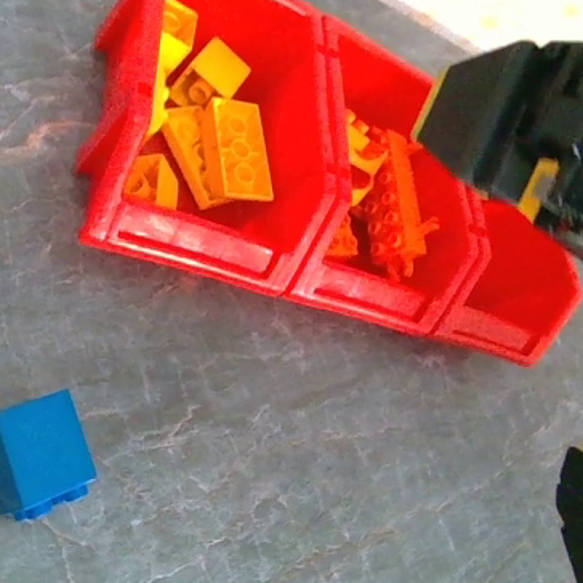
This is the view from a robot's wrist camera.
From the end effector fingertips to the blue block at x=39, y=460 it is 17.7 cm.
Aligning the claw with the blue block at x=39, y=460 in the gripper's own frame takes 8.1 cm left and 10.9 cm down.
